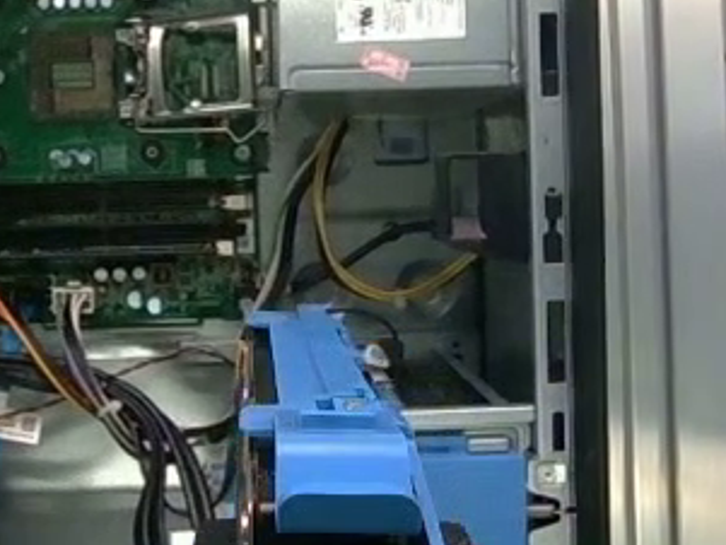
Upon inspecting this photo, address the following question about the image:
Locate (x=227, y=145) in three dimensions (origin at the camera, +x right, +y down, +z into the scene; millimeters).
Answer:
(-64, -60, 449)

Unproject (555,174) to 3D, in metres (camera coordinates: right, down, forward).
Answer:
(0.061, -0.032, 0.312)

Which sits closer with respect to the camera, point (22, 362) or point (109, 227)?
point (22, 362)

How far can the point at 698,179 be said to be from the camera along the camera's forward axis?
49.6 cm

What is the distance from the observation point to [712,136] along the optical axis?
1.622 feet

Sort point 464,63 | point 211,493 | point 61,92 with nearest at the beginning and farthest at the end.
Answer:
point 464,63, point 211,493, point 61,92

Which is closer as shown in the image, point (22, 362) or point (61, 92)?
point (22, 362)

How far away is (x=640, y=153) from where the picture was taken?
0.491 meters

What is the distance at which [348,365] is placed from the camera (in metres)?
0.182

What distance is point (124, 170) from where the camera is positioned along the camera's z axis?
0.444 meters

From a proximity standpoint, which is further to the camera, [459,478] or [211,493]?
[211,493]

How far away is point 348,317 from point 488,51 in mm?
185

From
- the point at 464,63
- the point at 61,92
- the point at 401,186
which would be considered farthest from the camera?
the point at 401,186

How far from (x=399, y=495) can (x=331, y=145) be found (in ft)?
1.073

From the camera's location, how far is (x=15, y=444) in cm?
46.6

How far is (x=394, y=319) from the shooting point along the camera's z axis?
466 mm

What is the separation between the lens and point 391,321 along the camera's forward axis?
466 mm

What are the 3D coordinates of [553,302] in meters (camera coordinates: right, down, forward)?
(0.060, 0.009, 0.317)

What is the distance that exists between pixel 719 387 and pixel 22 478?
352mm

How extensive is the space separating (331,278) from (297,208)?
1.65 inches

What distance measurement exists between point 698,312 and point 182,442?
26.8 cm

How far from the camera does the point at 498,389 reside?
393 millimetres

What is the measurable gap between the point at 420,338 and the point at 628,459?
0.129m
